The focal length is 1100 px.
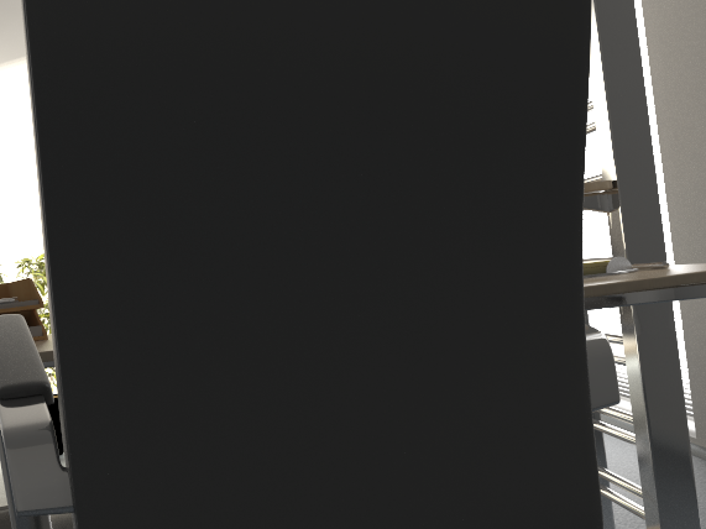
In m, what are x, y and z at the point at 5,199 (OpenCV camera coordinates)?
(-1.98, -0.37, 6.31)

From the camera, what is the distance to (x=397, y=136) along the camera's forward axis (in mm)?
934

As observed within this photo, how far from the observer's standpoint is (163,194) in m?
0.88

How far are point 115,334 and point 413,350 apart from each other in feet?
0.86

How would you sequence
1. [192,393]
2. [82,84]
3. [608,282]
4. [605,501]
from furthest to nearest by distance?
[605,501] → [608,282] → [192,393] → [82,84]

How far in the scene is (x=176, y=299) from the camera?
90cm

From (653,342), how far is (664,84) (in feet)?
6.76

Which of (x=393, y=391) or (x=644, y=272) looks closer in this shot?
(x=393, y=391)

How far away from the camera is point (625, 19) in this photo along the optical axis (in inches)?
74.0

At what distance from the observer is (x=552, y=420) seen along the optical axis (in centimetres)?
103

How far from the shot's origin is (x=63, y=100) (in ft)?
2.72

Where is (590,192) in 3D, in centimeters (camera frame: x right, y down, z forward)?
(42, -13, 191)

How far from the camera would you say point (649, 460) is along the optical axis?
6.18 feet

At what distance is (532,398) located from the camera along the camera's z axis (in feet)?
3.37

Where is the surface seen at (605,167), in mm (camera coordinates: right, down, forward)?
(445, -171, 1923)

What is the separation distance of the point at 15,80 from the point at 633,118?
513 cm

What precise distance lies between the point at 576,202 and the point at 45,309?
208 inches

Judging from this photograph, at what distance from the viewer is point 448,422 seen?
1.00m

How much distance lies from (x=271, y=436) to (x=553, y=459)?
0.28m

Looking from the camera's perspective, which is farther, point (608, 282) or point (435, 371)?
point (608, 282)

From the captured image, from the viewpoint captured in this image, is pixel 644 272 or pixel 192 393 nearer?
pixel 192 393

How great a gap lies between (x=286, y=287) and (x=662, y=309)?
112 cm

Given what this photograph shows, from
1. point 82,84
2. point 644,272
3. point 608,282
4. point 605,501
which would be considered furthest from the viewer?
point 605,501
